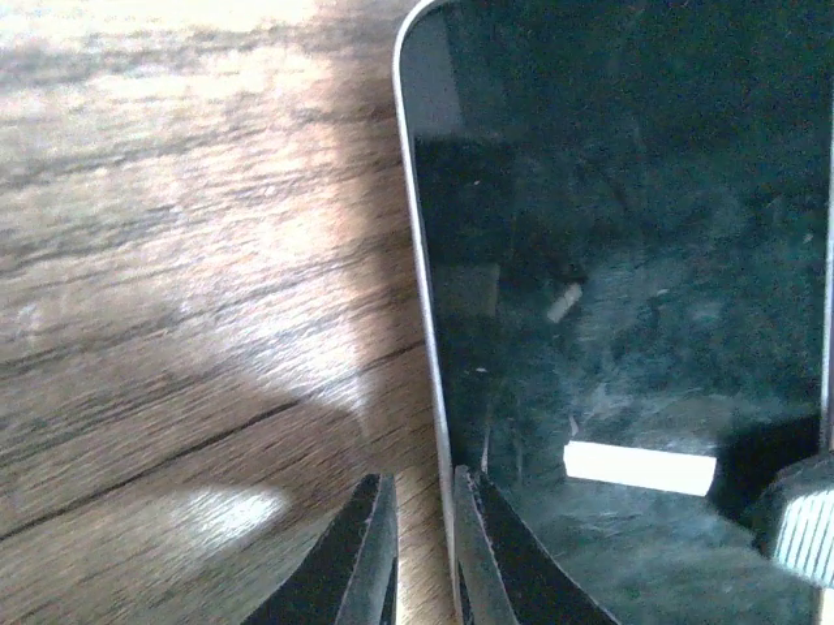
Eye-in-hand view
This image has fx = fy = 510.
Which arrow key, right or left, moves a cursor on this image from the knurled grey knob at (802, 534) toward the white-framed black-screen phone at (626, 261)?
left
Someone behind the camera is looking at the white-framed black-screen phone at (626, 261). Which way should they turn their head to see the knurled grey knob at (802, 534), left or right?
right
